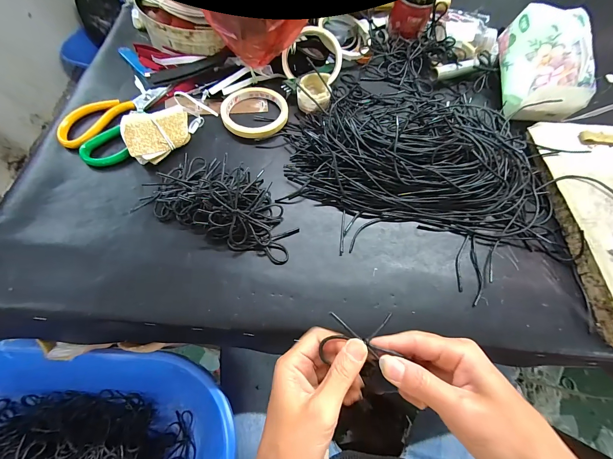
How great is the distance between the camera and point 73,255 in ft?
0.959

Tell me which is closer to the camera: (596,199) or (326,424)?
(326,424)

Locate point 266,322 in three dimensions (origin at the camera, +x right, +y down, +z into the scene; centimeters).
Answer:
(-4.1, 9.6, 28.0)

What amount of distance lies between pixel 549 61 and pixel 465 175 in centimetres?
22.5

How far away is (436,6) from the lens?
1.392 feet

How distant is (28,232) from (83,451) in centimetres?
32.7

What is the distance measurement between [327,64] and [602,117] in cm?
52.5

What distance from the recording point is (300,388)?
0.207 metres

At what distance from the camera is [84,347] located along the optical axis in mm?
312

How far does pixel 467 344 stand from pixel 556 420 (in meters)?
1.072

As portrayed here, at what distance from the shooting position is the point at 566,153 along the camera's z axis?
0.359 m

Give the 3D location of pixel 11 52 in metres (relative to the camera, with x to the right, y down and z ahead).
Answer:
(-1.062, -0.636, 0.983)

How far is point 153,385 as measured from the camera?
0.455m

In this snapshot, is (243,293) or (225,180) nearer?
(243,293)

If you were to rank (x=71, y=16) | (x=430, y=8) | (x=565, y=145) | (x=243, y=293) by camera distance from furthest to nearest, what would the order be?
(x=71, y=16)
(x=430, y=8)
(x=565, y=145)
(x=243, y=293)

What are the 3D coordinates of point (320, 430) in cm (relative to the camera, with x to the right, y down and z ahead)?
(1.0, 13.4, 18.1)

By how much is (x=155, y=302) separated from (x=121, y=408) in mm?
295

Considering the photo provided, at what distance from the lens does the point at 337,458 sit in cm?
32.9

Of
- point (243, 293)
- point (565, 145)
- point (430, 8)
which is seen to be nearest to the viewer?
point (243, 293)

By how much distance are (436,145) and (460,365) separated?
26.3 cm

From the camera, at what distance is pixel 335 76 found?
0.425 metres

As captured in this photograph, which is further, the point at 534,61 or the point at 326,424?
the point at 534,61

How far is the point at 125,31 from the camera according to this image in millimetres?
457
